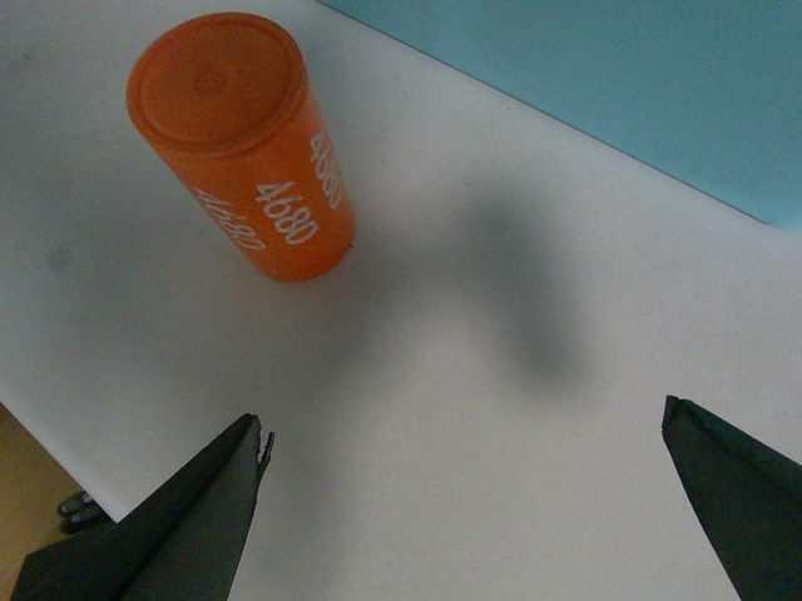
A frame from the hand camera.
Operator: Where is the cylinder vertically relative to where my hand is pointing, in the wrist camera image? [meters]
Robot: Up 0.044 meters.
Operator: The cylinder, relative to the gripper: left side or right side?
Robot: Left.
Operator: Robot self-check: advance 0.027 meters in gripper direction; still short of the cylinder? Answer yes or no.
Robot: Yes.
